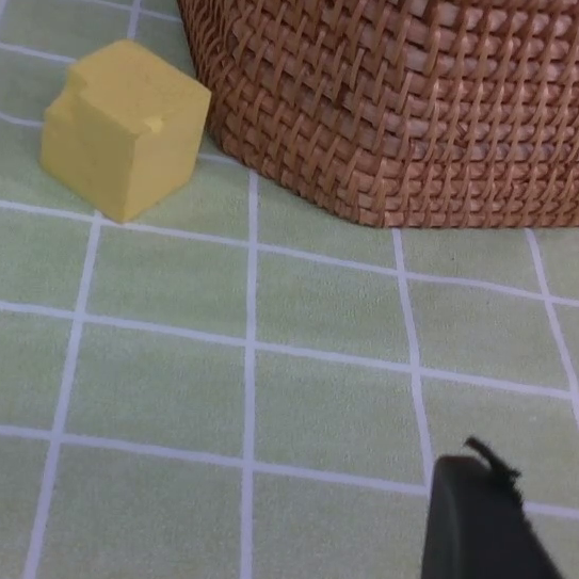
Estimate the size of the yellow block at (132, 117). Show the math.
True size ~ 4.8 cm
Edges: (81, 197), (168, 63)
Size in pixels = sqrt((168 - 81)**2 + (197 - 63)**2) = 160 px
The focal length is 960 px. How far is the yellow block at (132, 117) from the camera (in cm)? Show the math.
Depth = focal length * true size / size in pixels = 960 * 4.8 / 160 = 28.8 cm
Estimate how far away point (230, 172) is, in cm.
32.1
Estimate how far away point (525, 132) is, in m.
0.291
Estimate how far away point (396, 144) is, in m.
0.288
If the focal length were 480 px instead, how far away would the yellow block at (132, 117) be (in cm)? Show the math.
Depth = focal length * true size / size in pixels = 480 * 4.8 / 160 = 14.4 cm
